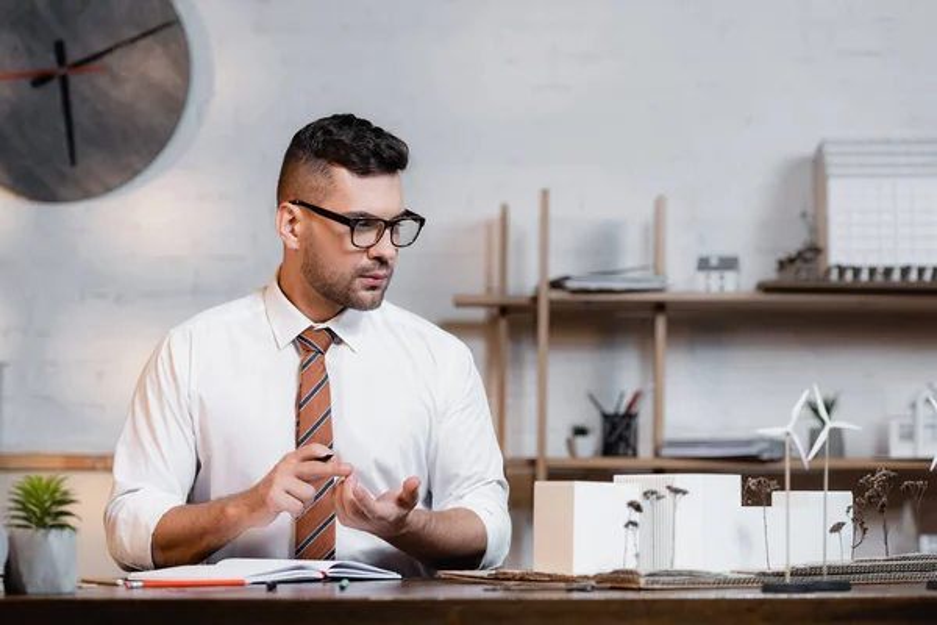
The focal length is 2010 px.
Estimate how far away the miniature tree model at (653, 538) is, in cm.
222.1
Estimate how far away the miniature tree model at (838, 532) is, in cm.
229.5
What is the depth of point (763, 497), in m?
2.294
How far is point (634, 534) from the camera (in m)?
2.209
